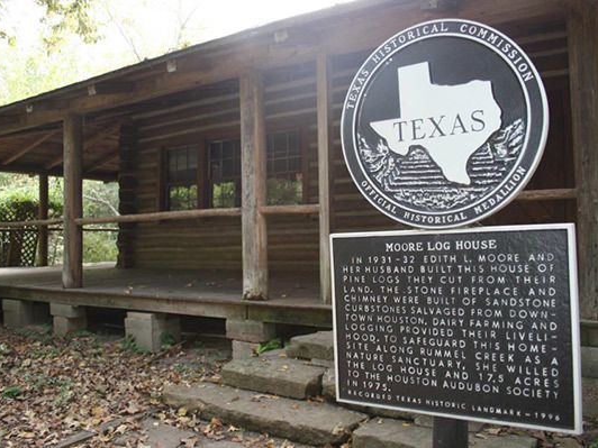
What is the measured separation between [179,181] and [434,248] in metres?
8.92

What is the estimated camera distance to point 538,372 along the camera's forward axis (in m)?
2.14

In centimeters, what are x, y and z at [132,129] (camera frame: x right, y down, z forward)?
(-385, -218, 1135)

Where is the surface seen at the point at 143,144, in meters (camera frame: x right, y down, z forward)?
(-3.59, -1.84, 11.33)

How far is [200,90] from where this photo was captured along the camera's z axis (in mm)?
9701

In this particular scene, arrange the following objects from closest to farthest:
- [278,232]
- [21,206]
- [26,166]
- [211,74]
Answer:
[211,74]
[278,232]
[26,166]
[21,206]

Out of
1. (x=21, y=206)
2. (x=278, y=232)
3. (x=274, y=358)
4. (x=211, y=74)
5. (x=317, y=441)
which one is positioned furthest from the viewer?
(x=21, y=206)

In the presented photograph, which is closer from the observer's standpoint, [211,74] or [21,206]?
[211,74]

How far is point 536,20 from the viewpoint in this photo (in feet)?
20.6

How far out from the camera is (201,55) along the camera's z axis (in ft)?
19.6

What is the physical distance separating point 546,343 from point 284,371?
2889 millimetres

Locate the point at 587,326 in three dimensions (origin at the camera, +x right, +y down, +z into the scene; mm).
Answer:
(2284, 811, 3962)

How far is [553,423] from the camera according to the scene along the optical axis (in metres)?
2.09

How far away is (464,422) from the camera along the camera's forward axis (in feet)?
8.04

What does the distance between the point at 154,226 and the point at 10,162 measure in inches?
184

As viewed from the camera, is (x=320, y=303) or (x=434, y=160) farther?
(x=320, y=303)

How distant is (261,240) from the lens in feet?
19.0

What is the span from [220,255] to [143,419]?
5701 millimetres

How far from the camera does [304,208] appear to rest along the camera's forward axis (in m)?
5.42

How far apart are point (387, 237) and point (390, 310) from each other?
1.24 ft

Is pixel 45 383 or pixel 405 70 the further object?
pixel 45 383

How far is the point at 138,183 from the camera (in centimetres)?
1144

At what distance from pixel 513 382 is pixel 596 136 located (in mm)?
2747
